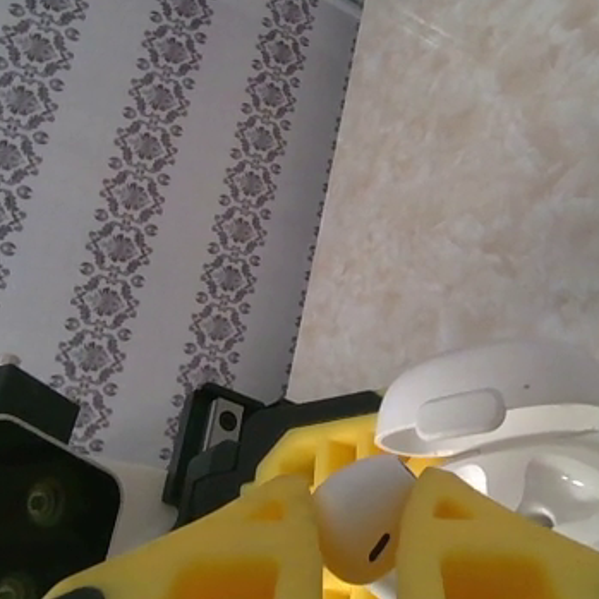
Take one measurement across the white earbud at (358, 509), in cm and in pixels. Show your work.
True span ≈ 1.5 cm
Endpoints: (341, 579), (372, 456)
Apparent span = sqrt((372 - 341)^2 + (579 - 456)^2) = 127 px
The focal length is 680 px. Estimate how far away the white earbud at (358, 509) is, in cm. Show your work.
Distance = focal length * true span / apparent span = 680 * 1.5 / 127 = 8.0 cm
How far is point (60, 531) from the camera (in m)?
0.135
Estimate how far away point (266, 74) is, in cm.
85.5
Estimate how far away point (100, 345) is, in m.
0.719
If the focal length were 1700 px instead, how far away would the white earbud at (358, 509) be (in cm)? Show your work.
Distance = focal length * true span / apparent span = 1700 * 1.5 / 127 = 20.1 cm
